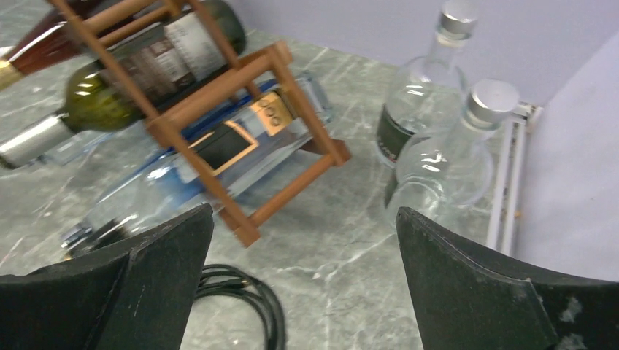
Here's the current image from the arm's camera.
> Approach-axis distance from fingertips to the wine rack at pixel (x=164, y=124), please.
94mm
> Which way, and how far, should the hand shift sideways to be centered on the wine bottle at pixel (x=171, y=58)?
left by 153mm
> How far is the silver cap at pixel (x=454, y=25) beyond where the jaws currently end, along the gripper axis?
193mm
> quick check: the silver cap at pixel (x=454, y=25) left or right of the tool tip
right
> How far ahead along the tool axis is the wine bottle at pixel (x=171, y=58) from the TCP?
236mm
